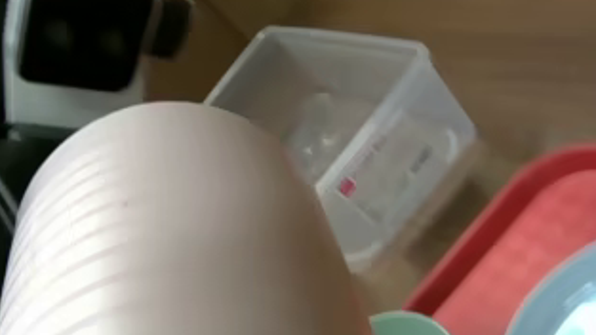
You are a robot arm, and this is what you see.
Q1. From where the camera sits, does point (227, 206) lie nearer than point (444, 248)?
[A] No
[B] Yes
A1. B

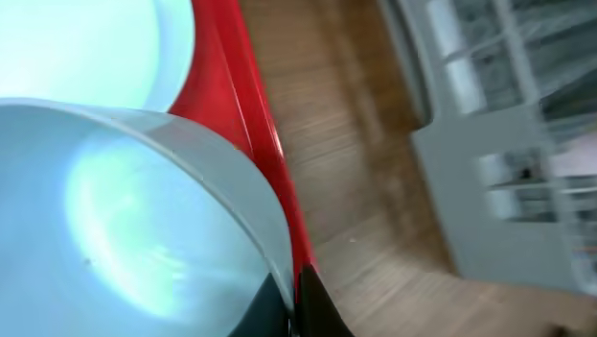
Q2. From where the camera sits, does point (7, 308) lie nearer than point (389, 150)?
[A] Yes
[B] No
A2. A

